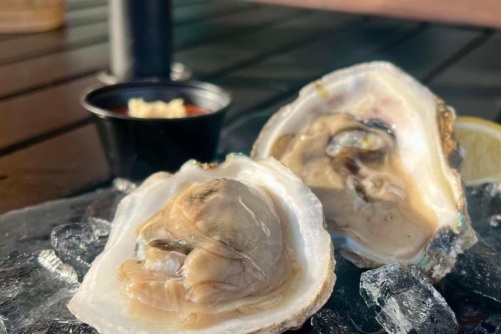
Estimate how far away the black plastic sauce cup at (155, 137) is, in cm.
26.6
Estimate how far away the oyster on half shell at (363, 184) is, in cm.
22.6
